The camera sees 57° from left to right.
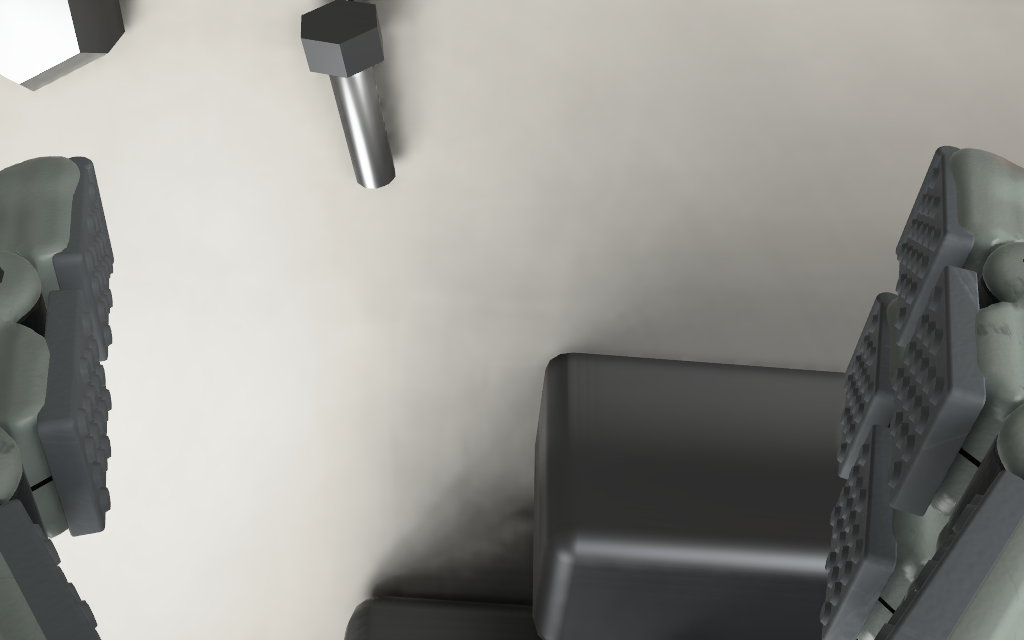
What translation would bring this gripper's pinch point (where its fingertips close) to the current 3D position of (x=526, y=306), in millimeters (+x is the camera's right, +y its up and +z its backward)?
(8, -6, -284)

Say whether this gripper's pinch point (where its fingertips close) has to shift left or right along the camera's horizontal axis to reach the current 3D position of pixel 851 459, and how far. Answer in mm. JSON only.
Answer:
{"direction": "right", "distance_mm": 51}

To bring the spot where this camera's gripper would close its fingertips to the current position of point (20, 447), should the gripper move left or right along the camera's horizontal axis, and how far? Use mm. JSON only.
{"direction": "left", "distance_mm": 49}

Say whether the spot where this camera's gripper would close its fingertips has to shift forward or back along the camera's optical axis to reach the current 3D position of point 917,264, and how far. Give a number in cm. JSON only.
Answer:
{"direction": "back", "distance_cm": 2.1}

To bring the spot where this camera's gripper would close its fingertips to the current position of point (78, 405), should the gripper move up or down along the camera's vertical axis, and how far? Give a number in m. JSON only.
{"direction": "down", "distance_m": 0.021}

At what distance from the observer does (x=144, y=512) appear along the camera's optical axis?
536 millimetres

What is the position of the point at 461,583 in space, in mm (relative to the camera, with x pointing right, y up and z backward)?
(-30, -159, -573)

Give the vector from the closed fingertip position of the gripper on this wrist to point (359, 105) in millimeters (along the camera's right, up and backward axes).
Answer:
(-53, 65, -198)

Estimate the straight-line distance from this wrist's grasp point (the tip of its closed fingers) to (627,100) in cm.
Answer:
23.1

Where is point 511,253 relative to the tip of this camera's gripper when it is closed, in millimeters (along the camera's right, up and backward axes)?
(1, 17, -264)

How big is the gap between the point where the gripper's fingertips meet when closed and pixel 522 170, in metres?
0.24

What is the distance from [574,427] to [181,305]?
187 millimetres

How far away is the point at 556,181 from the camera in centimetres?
38.5

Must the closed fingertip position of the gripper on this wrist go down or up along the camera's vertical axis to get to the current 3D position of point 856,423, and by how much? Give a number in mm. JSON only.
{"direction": "down", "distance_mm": 27}

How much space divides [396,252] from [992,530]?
34.7cm

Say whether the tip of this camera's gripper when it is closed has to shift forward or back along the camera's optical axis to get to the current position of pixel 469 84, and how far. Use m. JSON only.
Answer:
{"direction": "forward", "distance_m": 0.213}

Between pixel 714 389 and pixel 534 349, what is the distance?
0.278 feet

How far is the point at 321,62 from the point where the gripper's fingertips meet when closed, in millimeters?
205

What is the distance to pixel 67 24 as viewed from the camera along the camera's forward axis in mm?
319

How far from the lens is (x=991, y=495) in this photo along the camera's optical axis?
3.23 inches
